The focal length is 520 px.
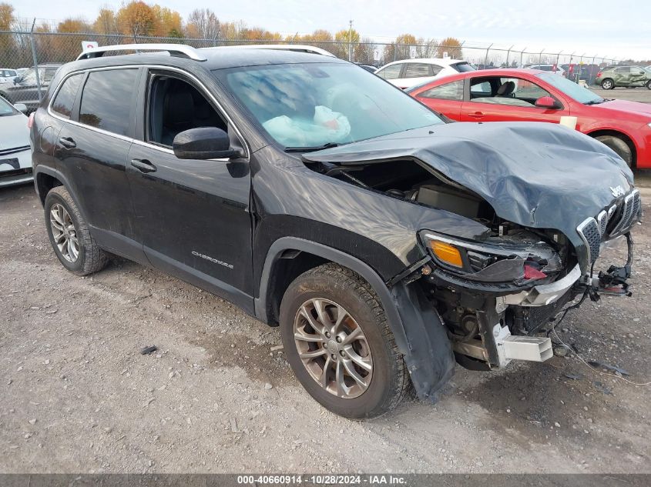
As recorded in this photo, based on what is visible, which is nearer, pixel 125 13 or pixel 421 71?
pixel 421 71

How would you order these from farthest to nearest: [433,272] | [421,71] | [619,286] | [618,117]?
1. [421,71]
2. [618,117]
3. [619,286]
4. [433,272]

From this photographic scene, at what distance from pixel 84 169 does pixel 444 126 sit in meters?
2.76

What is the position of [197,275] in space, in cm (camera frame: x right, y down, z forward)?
(-84, 21, 345)

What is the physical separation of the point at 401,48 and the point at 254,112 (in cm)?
2198

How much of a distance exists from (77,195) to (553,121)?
6370 millimetres

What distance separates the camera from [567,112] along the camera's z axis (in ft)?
24.9

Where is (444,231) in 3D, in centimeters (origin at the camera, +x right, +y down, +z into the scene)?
(52, -5, 228)

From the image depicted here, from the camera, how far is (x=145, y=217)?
3.66m

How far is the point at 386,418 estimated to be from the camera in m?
2.91

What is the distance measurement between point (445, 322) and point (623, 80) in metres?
34.9

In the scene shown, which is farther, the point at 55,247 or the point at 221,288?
the point at 55,247

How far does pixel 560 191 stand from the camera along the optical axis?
246 centimetres

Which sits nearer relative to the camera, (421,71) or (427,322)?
(427,322)

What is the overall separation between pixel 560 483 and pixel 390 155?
1.72 meters

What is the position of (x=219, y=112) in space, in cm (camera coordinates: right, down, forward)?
(-63, -78, 312)

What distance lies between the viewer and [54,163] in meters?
4.45

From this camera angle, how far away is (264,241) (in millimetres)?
2895

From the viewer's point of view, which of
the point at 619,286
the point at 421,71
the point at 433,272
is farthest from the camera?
the point at 421,71

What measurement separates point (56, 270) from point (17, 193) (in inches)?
145

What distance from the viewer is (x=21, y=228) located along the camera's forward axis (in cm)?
627

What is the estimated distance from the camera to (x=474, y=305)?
2348 millimetres

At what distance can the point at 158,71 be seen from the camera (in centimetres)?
353
